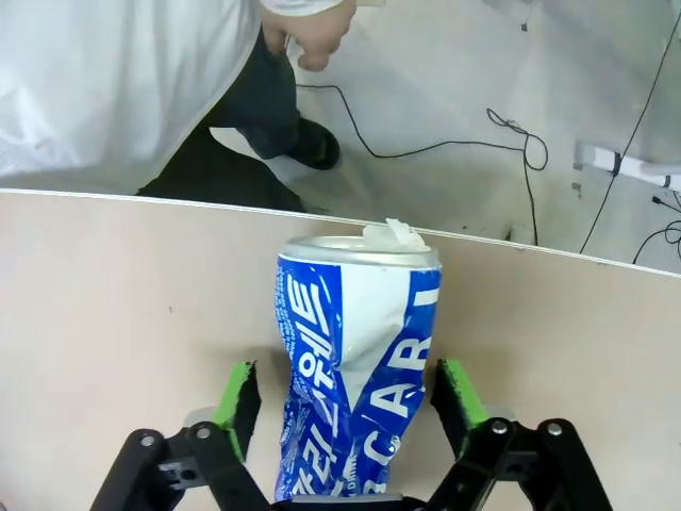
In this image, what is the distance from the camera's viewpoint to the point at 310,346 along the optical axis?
113 mm

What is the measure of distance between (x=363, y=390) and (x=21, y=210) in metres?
0.212

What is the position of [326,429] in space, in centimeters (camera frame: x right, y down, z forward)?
(-0.5, 5.5, 11.8)

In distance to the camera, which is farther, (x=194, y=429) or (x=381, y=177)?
(x=381, y=177)

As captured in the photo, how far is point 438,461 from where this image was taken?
0.158 m

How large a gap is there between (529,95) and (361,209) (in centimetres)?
58.5

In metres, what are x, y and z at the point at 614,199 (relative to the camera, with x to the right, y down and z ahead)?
(0.813, -0.185, 0.918)

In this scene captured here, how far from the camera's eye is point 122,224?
158 mm

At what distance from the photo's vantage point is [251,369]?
0.463 feet

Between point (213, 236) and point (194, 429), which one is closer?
point (194, 429)

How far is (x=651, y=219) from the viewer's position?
904 mm

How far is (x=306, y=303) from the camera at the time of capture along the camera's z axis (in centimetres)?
11.0

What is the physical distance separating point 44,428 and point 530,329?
30.3 centimetres

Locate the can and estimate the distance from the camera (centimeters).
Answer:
[358,372], 11.0 centimeters

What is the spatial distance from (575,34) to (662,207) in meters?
0.600

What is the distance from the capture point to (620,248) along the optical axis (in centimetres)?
93.0

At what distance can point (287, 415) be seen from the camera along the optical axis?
0.450 ft

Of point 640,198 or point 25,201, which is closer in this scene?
point 25,201
